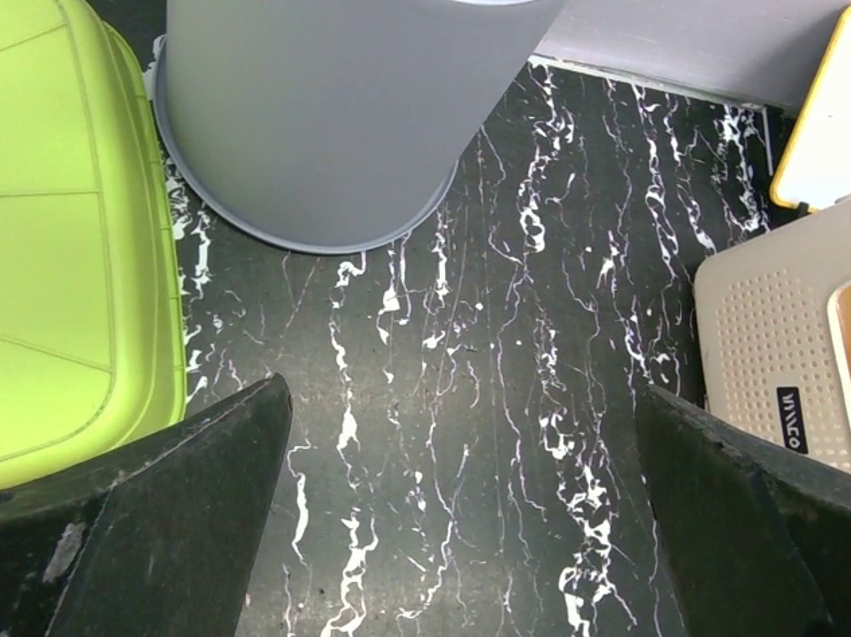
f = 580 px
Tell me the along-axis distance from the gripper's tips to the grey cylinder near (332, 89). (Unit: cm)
18.6
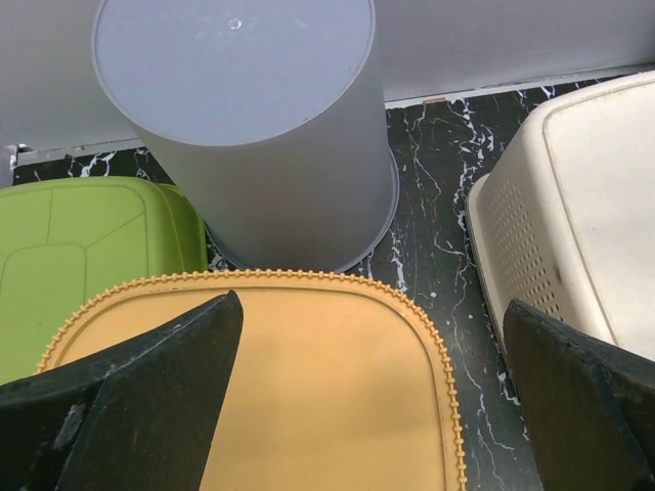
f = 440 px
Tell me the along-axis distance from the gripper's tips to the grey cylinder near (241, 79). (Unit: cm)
18.6
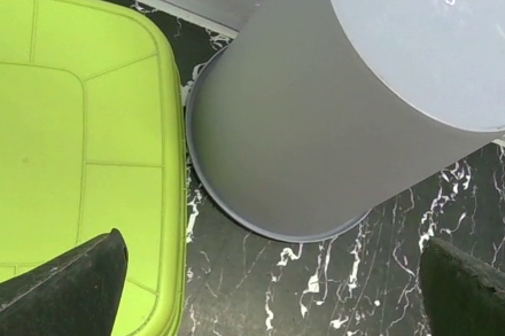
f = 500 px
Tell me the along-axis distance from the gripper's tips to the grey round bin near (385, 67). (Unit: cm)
15.8
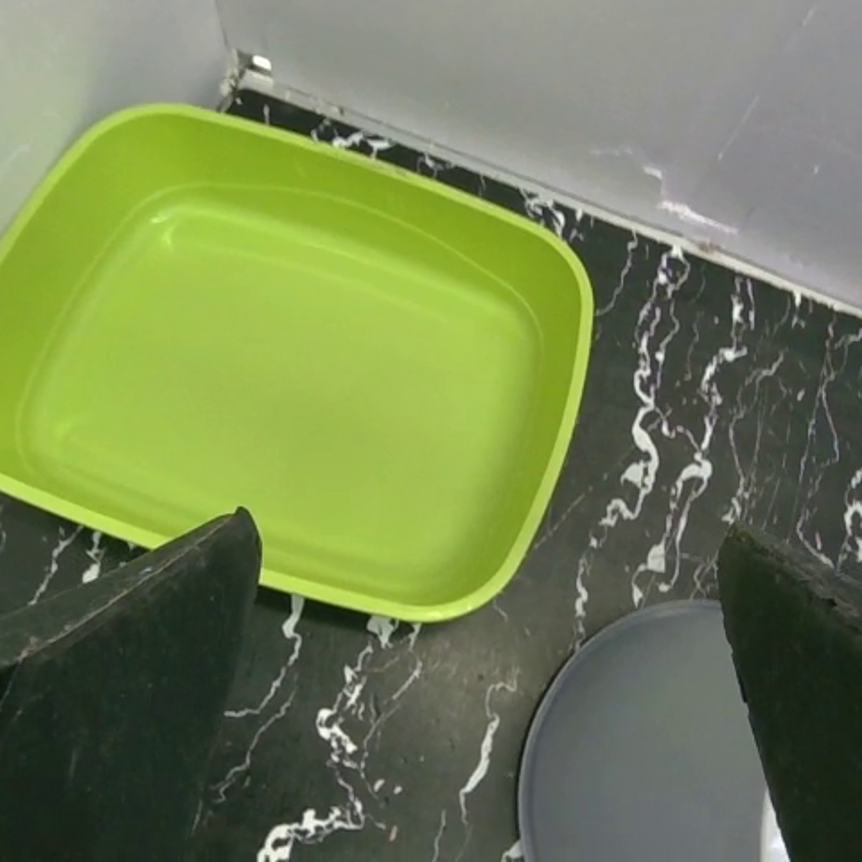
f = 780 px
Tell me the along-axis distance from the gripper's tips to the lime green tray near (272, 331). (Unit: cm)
32.9
